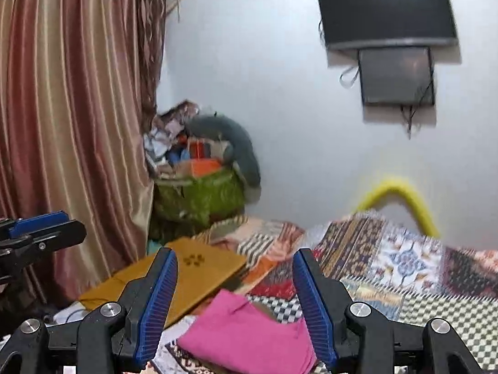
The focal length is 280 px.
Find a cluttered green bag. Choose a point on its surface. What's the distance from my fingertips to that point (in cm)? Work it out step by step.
Where the fingertips would meet: at (235, 265), depth ~ 12.9 cm
Cluttered green bag: at (186, 204), depth ~ 173.0 cm
Ahead = object depth - fingertip depth = 173.0 - 12.9 = 160.1 cm
Right of the fingertips ~ -28.6 cm
Down from the fingertips ~ 7.2 cm
Total distance = sqrt(ahead**2 + right**2 + down**2) = sqrt(160.1**2 + (-28.6)**2 + 7.2**2) = 162.8 cm
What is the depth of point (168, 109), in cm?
217.3
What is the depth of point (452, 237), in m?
1.198
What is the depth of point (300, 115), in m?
1.610
